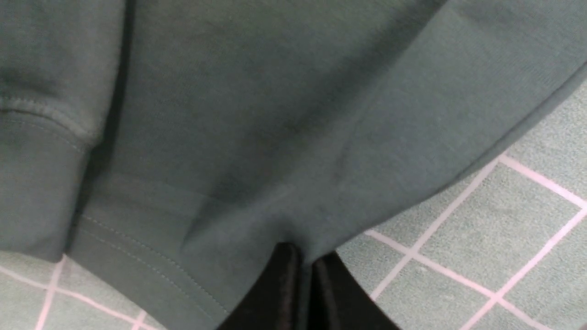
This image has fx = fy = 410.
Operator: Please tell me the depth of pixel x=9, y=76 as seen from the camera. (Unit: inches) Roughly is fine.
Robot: 5
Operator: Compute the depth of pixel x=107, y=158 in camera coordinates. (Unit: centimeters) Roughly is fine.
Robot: 15
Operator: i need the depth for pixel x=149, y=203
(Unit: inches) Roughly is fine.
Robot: 6
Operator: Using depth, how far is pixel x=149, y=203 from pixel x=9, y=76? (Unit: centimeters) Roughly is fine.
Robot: 6
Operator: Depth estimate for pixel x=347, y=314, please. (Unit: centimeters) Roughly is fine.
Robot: 8
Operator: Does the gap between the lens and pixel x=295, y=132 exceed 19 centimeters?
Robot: No.
